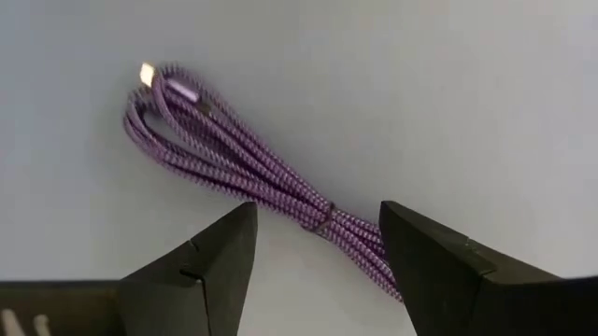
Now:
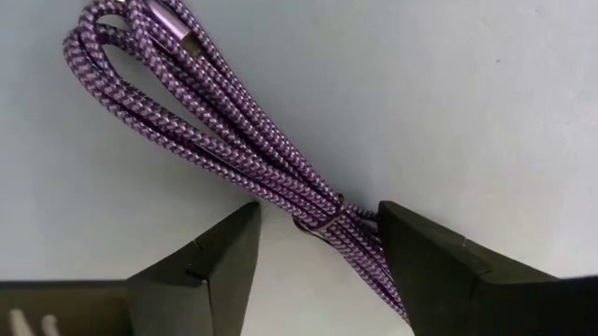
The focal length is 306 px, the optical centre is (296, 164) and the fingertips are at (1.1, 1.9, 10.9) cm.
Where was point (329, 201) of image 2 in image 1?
[319, 210]
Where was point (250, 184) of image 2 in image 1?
[255, 200]
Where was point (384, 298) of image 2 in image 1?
[383, 288]
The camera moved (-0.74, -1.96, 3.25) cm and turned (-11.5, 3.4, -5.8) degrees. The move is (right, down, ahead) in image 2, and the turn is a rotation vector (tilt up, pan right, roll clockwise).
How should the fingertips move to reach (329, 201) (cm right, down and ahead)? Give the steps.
In image 1: (319, 210)
Lens distortion: small
Corrected for the turn = (319, 210) rotated by (11.5, -3.4, 5.8) degrees = (299, 149)
Disparity in y = 149 - 201 = -52 px
Pixels from centre = 149 - 164 = -15 px
Depth = (focal length * move down - pixels from centre * move ahead) / disparity = (306 * (-1.96) - (-15) * 3.25) / (-52) = (-599.76 - (-48.75)) / (-52) = -551.01 / (-52) = 10.6 cm
Right of the camera = (x - centre x) * depth / focal length = (329 - 296) * 10.6 / 306 = 1.1 cm
Down from the camera = (y - centre y) * depth / focal length = (201 - 164) * 10.6 / 306 = 1.3 cm
From the fingertips = (right, down, depth) - fingertips = (1.1, 1.3, 10.6) - (1.1, 1.9, 10.9) = (0.0, -0.6, -0.3) cm
Is that point where the fingertips would close? yes
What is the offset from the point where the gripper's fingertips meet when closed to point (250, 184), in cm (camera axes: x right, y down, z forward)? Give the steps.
In image 1: (255, 200)
Lens distortion: small
Corrected for the turn = (255, 200) rotated by (11.5, -3.4, 5.8) degrees = (236, 133)
Disparity in y = 133 - 184 = -51 px
Pixels from centre = 133 - 164 = -31 px
Depth = (focal length * move down - pixels from centre * move ahead) / disparity = (306 * (-1.96) - (-31) * 3.25) / (-51) = (-599.76 - (-100.75)) / (-51) = -499.01 / (-51) = 9.8 cm
Right of the camera = (x - centre x) * depth / focal length = (250 - 296) * 9.8 / 306 = -1.5 cm
Down from the camera = (y - centre y) * depth / focal length = (184 - 164) * 9.8 / 306 = 0.6 cm
From the fingertips = (right, down, depth) - fingertips = (-1.5, 0.6, 9.8) - (1.1, 1.9, 10.9) = (-2.6, -1.3, -1.1) cm
Is that point where the fingertips would close? maybe
